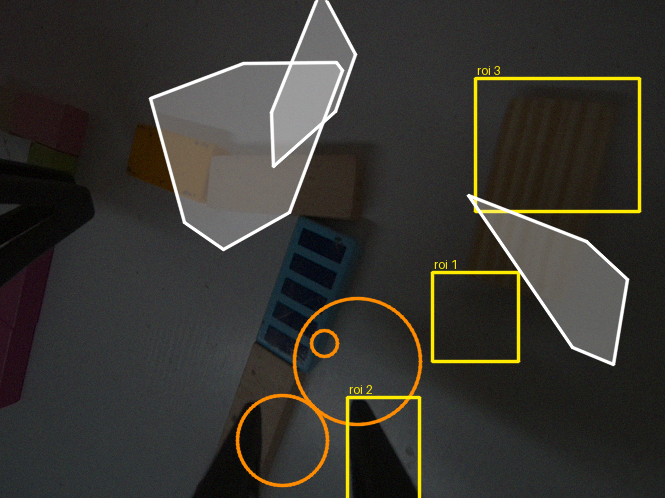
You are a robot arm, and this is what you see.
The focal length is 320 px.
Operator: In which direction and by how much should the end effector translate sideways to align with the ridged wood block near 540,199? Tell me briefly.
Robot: 8.3 centimetres to the right, roughly.
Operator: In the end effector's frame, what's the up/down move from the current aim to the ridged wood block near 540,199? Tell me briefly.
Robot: 5.1 centimetres up relative to the gripper axis.
